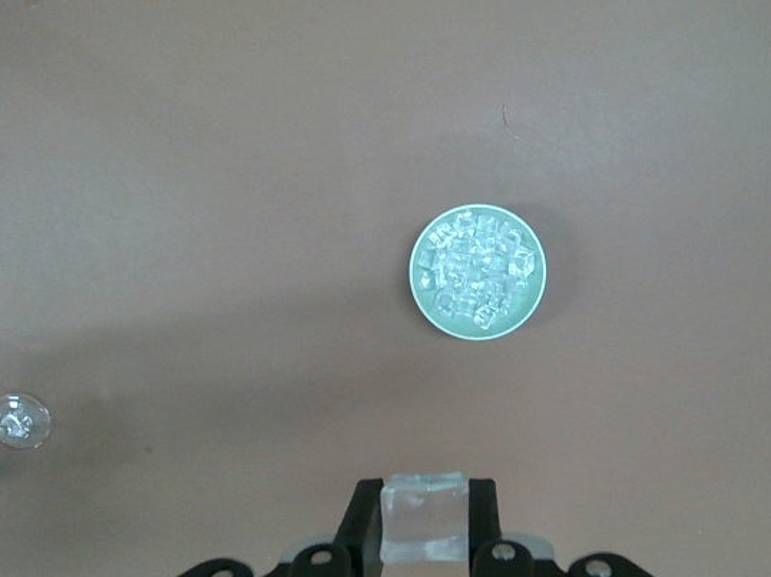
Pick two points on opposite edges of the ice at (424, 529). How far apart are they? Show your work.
True size ≈ 2.3 cm
Edge pixels: (424, 476), (424, 560)
Size in pixels = 560 - 476 = 84 px
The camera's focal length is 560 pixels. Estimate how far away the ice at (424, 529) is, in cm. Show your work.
Distance = focal length · true size / size in pixels = 560 · 2.3 / 84 = 15.3 cm
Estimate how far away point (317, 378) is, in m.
0.62
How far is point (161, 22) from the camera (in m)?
0.56
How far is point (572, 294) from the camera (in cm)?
59.9
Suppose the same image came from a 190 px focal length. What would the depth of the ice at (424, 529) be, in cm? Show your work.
Distance = focal length · true size / size in pixels = 190 · 2.3 / 84 = 5.2 cm
